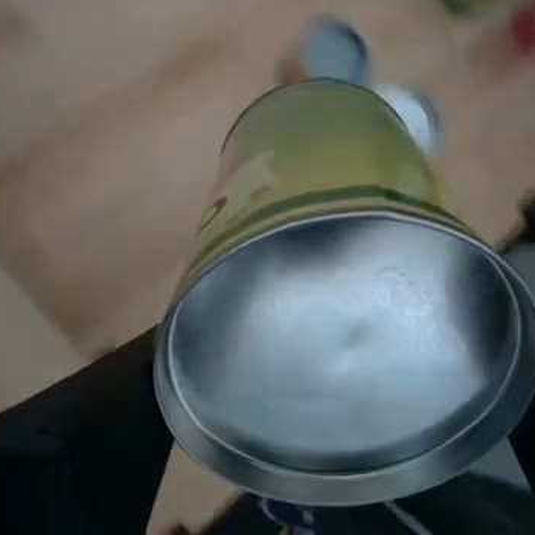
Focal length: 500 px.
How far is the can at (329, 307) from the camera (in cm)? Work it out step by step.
True span ≈ 6.3 cm
Edge pixels: (170, 427), (453, 215)
Span in pixels = sqrt((453 - 170)^2 + (427 - 215)^2) = 354 px
Distance = focal length * true span / span in pixels = 500 * 6.3 / 354 = 8.9 cm
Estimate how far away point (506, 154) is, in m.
0.559
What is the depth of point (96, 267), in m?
0.393
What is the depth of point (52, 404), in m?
0.066
